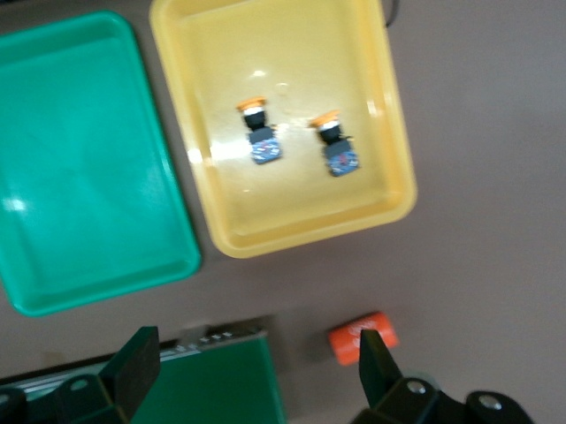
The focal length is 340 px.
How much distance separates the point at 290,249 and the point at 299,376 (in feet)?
0.622

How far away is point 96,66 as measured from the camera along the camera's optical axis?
42.7 centimetres

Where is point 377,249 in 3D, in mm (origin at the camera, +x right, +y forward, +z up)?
(126, 470, -50)

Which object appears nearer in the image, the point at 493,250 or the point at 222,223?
the point at 222,223

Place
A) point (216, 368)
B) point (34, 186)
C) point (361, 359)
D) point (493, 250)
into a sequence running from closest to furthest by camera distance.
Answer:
point (361, 359)
point (216, 368)
point (34, 186)
point (493, 250)

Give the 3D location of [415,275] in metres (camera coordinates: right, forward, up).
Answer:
(0.181, 0.477, -0.086)

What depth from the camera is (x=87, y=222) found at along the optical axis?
1.488ft

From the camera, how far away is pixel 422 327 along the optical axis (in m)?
0.487

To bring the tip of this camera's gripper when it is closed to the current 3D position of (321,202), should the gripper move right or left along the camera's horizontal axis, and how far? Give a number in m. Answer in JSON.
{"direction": "right", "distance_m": 0.059}

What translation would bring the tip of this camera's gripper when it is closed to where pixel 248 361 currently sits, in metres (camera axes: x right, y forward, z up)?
(-0.034, 0.254, -0.122)

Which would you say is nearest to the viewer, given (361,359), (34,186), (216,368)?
(361,359)

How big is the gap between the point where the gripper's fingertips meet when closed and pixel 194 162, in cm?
30.4

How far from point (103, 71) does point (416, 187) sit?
0.431 m

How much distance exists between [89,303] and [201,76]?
1.121ft

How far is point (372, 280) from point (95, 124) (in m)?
0.423

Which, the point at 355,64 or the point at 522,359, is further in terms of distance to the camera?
the point at 522,359

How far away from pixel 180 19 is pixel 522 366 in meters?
0.672

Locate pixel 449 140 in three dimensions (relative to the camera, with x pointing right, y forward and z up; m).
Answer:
(0.219, 0.453, 0.097)

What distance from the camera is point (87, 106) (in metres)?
0.433

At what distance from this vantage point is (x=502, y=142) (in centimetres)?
45.5

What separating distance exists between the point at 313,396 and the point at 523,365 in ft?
1.025

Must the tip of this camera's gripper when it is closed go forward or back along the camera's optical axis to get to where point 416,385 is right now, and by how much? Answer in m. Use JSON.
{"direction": "back", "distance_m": 0.061}

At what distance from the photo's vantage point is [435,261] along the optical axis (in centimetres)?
47.5

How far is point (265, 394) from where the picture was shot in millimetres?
424

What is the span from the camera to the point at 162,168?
44.5 centimetres

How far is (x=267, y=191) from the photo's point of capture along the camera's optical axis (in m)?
0.456
